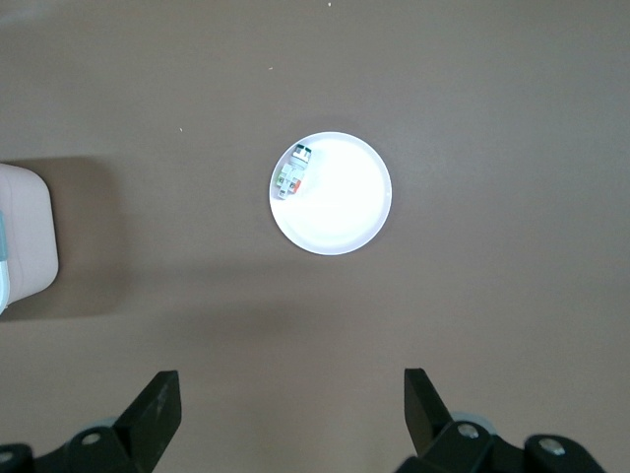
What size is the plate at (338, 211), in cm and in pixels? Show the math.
Real size ~ 18.5 cm
Edge pixels: (330, 132), (330, 254)
Apparent size = 254 - 132 = 122 px
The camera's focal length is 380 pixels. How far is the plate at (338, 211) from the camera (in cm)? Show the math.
Distance from the camera = focal length * real size / apparent size = 380 * 18.5 / 122 = 57.6 cm
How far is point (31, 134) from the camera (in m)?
0.596
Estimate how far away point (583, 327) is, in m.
0.597
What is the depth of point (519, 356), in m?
0.605
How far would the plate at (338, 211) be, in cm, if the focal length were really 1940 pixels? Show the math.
Distance from the camera = focal length * real size / apparent size = 1940 * 18.5 / 122 = 294.2 cm
